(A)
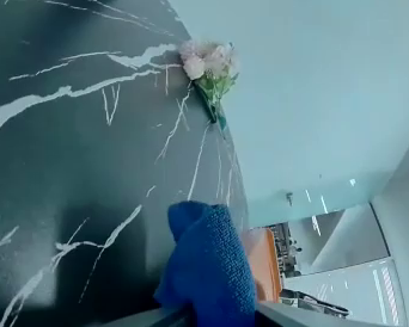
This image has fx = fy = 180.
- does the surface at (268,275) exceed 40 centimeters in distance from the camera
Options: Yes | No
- No
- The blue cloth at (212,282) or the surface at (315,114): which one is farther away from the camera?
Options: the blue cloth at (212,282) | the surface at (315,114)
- the surface at (315,114)
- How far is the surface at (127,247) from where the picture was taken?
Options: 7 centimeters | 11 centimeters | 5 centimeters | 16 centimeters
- 11 centimeters
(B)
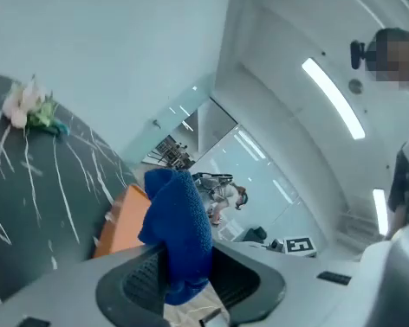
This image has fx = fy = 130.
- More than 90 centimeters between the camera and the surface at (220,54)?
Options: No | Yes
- Yes
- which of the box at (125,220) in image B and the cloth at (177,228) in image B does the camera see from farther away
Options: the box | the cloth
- the box
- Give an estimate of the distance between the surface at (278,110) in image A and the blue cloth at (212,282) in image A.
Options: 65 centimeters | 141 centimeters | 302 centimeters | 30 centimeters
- 141 centimeters
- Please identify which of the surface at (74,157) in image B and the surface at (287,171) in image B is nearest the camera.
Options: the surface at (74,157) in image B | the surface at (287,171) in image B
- the surface at (74,157) in image B
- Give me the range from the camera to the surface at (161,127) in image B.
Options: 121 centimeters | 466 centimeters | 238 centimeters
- 238 centimeters
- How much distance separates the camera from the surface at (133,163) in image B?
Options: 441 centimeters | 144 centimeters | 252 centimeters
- 252 centimeters
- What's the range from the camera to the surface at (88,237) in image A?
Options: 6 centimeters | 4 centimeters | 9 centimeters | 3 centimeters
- 9 centimeters
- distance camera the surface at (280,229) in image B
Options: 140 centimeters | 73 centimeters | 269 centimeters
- 269 centimeters
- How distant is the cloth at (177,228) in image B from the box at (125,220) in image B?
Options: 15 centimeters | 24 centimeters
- 24 centimeters
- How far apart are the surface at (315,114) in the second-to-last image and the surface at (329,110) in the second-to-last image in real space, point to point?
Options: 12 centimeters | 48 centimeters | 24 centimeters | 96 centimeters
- 12 centimeters
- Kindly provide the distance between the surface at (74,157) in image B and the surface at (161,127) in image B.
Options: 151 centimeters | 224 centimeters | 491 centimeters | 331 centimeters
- 224 centimeters
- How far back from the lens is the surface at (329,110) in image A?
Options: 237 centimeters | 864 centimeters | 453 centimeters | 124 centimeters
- 124 centimeters
